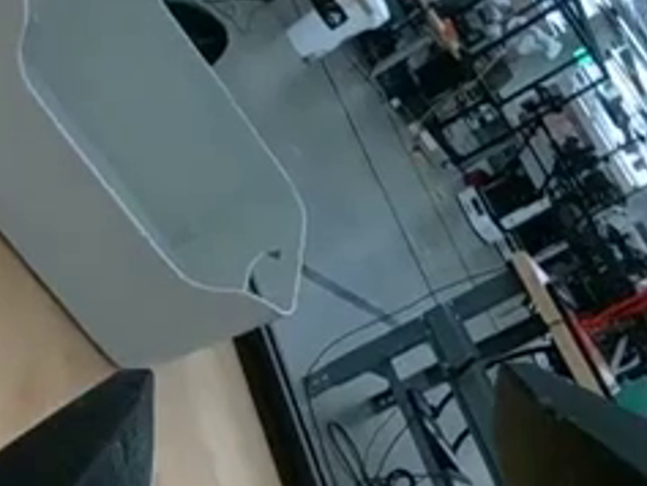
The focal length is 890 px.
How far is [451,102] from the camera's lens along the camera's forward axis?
4633 millimetres

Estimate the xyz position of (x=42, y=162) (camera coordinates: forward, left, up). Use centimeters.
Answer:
(34.3, 11.3, 3.2)

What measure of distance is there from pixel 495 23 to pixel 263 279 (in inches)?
173.96

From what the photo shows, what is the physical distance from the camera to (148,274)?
0.365m

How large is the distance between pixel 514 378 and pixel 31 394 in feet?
0.889

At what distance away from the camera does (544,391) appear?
0.097 meters

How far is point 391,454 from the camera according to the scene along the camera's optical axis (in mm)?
3038

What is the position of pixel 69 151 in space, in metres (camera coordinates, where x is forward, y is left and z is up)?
(0.340, 0.101, 0.036)

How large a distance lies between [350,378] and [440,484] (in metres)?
0.446

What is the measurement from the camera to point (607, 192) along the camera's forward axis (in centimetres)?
448.1

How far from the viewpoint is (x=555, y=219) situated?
4.401 metres

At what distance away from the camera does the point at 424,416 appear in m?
2.921

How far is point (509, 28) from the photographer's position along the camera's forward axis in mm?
4613

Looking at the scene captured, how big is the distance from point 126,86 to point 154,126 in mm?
27

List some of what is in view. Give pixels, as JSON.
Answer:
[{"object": "light grey bin", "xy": [110, 162]}]
